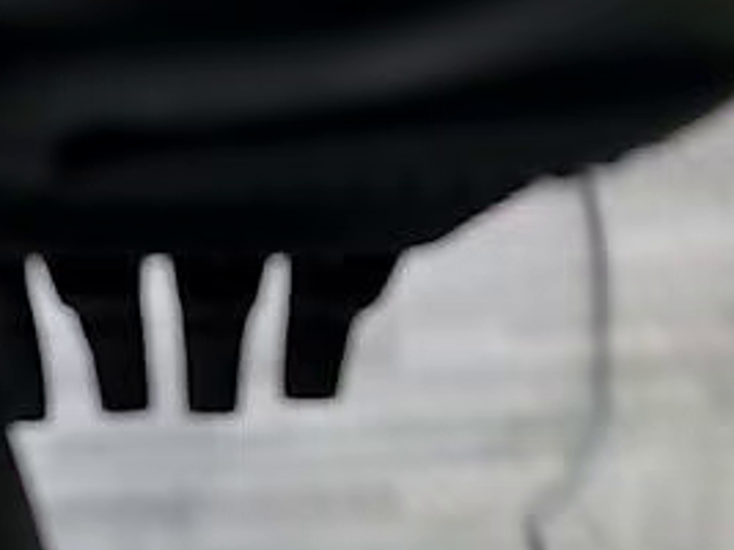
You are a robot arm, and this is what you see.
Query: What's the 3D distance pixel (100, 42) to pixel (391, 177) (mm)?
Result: 24 millimetres
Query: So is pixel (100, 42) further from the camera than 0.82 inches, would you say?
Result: yes
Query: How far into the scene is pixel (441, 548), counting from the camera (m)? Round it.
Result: 0.59 metres
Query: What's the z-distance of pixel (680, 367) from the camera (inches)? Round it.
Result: 25 inches
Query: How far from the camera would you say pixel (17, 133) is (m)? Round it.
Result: 0.05 metres
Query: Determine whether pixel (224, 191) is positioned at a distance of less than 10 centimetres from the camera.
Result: yes
